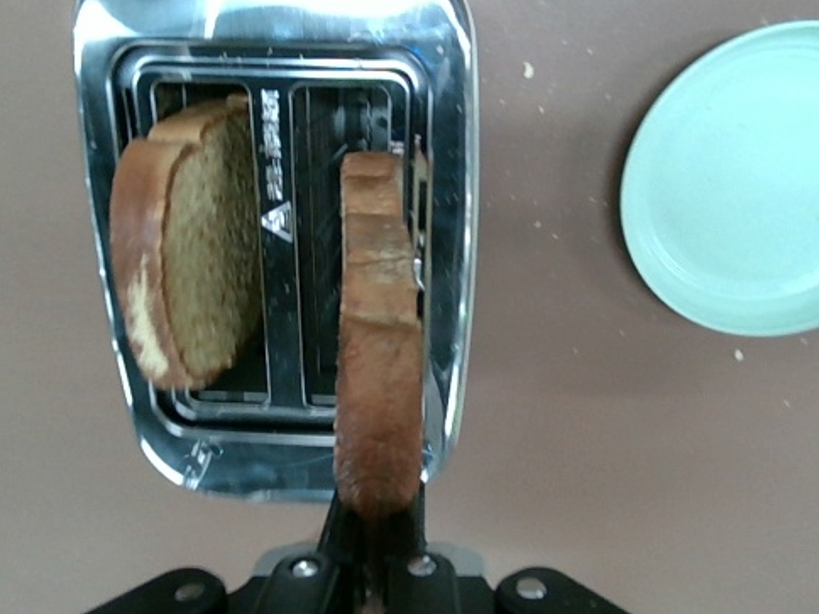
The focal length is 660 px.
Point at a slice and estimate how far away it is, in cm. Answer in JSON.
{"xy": [183, 197], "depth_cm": 23.0}
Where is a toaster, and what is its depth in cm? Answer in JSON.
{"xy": [330, 19], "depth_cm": 22.8}
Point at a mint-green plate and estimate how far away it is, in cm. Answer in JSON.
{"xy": [789, 180], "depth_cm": 41.9}
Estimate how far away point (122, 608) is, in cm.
10.5
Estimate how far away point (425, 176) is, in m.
0.249
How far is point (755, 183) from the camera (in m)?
0.421
